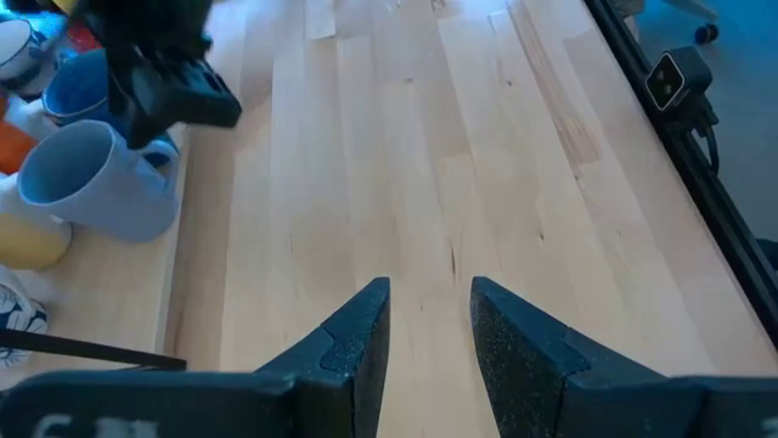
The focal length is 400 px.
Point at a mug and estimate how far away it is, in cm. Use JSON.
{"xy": [68, 164], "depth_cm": 35.6}
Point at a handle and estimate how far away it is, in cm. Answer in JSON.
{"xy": [172, 153], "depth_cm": 43.3}
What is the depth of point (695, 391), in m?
0.036
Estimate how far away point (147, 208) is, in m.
0.371
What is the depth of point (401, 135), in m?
0.459
